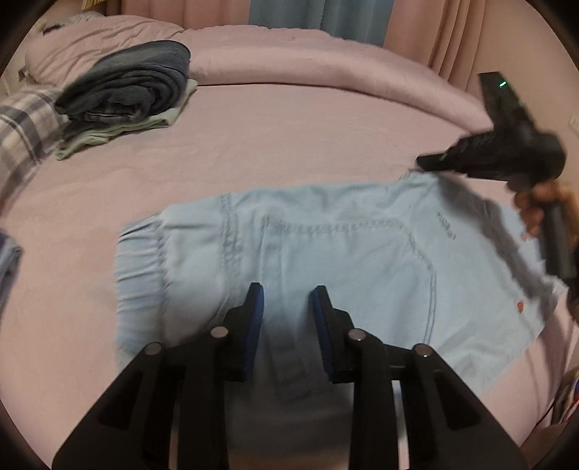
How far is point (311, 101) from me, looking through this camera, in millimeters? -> Roughly 297 mm.
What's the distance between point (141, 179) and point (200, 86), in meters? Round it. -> Roughly 0.27 m.
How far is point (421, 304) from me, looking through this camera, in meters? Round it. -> Roughly 0.11 m.
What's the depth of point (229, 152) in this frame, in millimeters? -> Roughly 188 mm.
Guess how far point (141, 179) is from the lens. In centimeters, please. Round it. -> Roughly 16 cm.
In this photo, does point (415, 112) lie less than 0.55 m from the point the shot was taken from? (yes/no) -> Yes.
